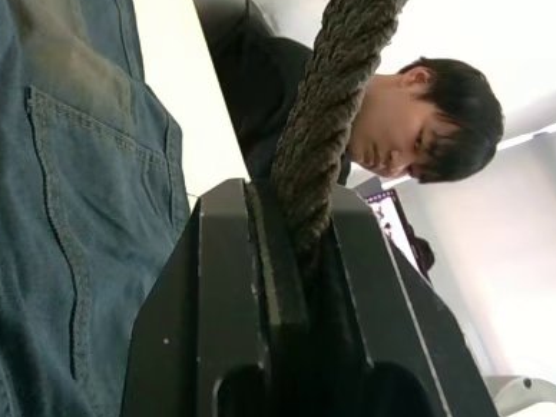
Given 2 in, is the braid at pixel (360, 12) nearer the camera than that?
no
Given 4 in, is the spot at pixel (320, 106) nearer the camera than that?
yes
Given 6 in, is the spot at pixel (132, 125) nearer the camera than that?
no
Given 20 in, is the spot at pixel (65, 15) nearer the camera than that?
yes
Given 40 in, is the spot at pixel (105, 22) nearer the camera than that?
yes
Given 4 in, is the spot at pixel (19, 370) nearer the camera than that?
no
